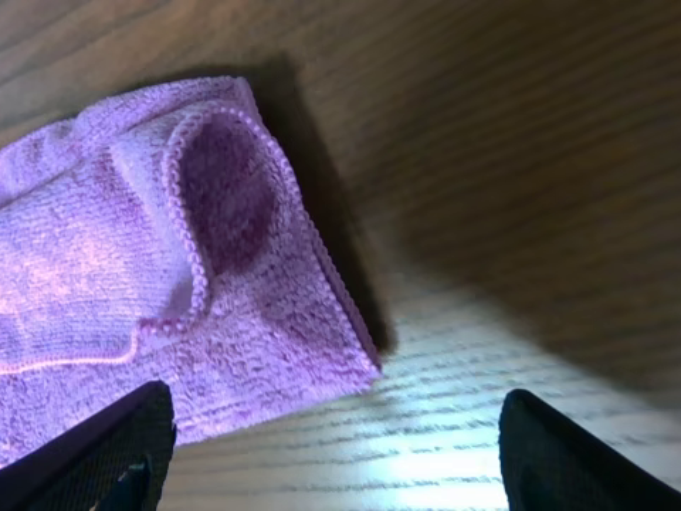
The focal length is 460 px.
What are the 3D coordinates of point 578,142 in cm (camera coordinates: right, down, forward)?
(5.6, -2.6, 10.8)

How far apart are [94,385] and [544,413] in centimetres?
15.1

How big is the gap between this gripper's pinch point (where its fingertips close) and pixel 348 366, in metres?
0.031

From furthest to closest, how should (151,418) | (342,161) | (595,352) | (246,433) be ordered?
(246,433) → (342,161) → (595,352) → (151,418)

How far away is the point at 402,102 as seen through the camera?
123 millimetres

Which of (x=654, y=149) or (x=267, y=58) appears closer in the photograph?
(x=654, y=149)

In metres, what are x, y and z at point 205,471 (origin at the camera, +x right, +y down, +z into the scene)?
(-0.049, 0.078, 0.166)

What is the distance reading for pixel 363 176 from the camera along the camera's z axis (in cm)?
13.0

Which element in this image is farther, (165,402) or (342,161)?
(342,161)

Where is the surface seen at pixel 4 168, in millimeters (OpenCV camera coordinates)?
(-131, -34, 176)

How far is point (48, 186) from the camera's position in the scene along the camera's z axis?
146 mm

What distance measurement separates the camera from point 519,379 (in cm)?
11.9

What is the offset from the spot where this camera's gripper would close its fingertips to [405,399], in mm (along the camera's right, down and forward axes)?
(20, 7, 37)

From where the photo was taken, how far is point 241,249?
128 millimetres

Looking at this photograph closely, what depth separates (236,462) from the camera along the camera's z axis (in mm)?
160

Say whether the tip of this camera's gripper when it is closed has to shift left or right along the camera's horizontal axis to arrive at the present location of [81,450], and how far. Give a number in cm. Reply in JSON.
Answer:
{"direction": "left", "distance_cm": 3.6}

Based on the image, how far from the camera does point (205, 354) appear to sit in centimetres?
14.0

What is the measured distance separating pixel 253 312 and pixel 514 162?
79 millimetres

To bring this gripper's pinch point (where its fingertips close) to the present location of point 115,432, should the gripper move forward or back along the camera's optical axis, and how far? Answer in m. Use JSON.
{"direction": "back", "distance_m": 0.023}

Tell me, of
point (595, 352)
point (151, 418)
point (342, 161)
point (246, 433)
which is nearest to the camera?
point (151, 418)

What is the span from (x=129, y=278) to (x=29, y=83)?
10.2cm

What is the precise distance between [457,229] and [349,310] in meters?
0.036

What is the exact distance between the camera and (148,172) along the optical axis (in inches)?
4.58

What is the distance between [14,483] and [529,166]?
0.377 feet

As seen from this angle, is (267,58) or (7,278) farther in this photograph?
(7,278)

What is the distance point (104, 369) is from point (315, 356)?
0.084 meters

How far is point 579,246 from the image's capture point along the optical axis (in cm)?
11.0
